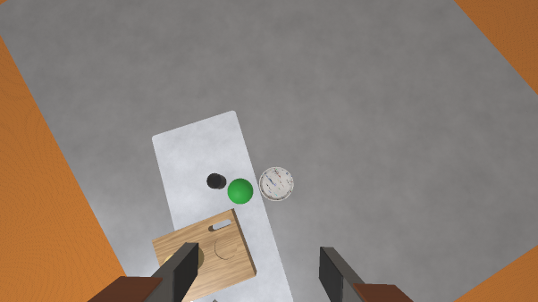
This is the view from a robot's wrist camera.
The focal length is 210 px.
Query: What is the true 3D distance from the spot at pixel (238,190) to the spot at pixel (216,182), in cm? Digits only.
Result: 7.8
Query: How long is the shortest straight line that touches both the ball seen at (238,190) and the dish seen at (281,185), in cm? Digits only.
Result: 1.6
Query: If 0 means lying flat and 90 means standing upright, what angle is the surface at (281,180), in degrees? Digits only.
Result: 0
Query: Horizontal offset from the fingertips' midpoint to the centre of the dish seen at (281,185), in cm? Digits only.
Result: 6.7
